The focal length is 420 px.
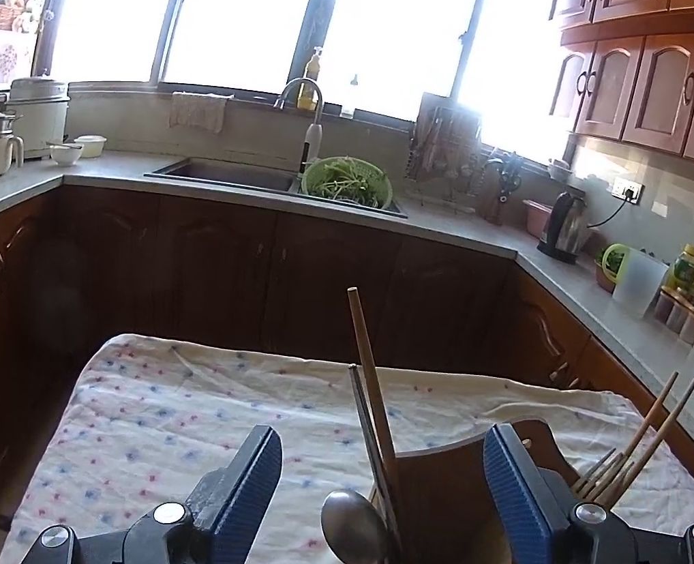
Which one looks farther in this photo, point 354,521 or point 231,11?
point 231,11

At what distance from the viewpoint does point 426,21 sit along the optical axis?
5.256 ft

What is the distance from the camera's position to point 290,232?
1177 millimetres

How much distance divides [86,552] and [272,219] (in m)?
1.131

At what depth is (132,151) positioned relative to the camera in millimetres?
1499

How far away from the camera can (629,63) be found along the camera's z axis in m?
1.066

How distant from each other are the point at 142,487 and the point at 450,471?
0.259 meters

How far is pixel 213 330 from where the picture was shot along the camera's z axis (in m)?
1.277

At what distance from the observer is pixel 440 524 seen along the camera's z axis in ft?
0.697

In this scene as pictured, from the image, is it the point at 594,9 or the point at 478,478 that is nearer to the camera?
the point at 478,478

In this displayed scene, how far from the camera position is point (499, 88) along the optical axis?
171.6cm

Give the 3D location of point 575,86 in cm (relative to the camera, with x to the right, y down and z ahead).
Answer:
(89.9, -82.5, 140.0)

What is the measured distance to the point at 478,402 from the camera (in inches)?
19.64

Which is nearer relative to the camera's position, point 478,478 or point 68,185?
point 478,478

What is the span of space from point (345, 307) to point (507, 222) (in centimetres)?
81.7

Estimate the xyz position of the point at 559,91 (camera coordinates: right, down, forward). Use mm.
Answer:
(890, -848, 1521)

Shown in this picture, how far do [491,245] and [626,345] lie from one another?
579 millimetres

